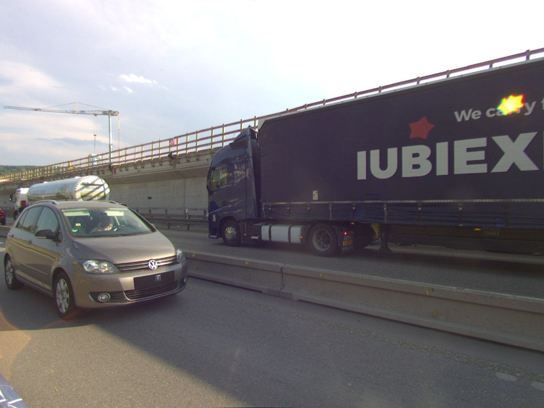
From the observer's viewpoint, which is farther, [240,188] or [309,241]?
[240,188]

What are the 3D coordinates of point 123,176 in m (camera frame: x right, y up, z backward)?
(-13.28, 2.37, -29.71)

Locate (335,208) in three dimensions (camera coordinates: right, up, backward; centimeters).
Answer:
(166, -12, -907)

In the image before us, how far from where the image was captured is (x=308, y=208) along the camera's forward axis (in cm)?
958

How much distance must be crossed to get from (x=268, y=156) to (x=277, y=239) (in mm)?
2705

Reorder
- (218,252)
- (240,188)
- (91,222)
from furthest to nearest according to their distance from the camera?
1. (240,188)
2. (218,252)
3. (91,222)

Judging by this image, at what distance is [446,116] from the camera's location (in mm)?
7400

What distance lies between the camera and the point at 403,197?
7.98m

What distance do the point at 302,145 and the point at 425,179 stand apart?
341 centimetres

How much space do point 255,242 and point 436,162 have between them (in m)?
5.75

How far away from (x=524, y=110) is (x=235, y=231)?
26.9 ft

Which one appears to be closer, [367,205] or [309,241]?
[367,205]

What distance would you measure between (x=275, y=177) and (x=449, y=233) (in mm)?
4827

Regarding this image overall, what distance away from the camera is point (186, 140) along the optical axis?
932 inches

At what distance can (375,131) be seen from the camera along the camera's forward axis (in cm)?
834

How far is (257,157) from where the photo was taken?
35.5 ft

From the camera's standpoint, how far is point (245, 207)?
11143 mm

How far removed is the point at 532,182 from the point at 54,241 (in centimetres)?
830

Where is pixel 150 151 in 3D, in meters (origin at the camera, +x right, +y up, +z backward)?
(-9.72, 4.08, -26.71)

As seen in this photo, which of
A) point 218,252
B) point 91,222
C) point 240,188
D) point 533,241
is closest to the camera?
point 91,222

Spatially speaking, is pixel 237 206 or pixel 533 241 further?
pixel 237 206

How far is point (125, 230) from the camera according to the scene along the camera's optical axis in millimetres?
6174

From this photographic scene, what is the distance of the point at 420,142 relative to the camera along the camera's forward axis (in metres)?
7.71
